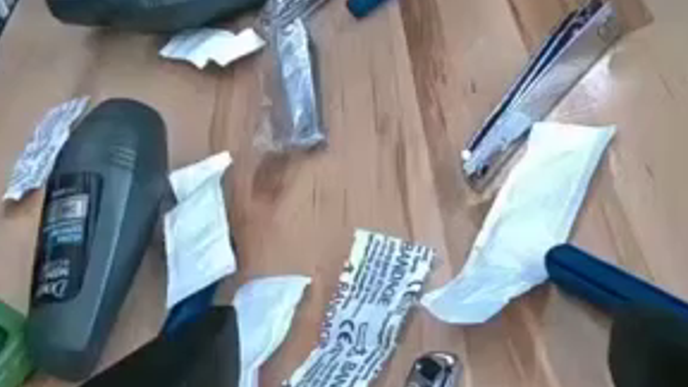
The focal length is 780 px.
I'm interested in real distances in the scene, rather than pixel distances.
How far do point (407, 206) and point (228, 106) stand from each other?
5.24 inches

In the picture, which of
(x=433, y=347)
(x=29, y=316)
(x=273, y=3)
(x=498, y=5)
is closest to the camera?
(x=433, y=347)

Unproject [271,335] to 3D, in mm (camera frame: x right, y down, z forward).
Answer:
(-23, 46, 250)

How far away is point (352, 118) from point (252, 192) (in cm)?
4.9

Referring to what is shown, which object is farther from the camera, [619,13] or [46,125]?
[46,125]

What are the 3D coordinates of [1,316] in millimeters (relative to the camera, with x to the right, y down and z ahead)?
(-127, 46, 290)

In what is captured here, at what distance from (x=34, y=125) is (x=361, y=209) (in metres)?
0.262

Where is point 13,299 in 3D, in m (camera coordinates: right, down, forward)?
(-0.144, 0.046, 0.340)

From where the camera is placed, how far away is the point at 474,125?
0.271 metres

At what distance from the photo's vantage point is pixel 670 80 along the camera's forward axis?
24.0 centimetres

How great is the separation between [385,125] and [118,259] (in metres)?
0.111

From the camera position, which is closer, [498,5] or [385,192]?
[385,192]

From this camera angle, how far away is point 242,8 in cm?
40.6

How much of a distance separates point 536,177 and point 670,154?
3.9 centimetres

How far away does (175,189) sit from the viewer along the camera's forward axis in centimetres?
31.7

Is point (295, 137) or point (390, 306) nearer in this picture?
point (390, 306)

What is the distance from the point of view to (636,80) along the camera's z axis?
0.810ft

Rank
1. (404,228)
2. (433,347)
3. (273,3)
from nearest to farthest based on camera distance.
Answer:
(433,347), (404,228), (273,3)

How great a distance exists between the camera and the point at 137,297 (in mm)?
298

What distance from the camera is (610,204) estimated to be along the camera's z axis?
0.221 metres

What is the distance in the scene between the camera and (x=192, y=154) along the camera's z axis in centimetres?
34.8

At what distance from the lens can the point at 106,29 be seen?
0.495m

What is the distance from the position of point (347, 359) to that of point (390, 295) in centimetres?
2.4
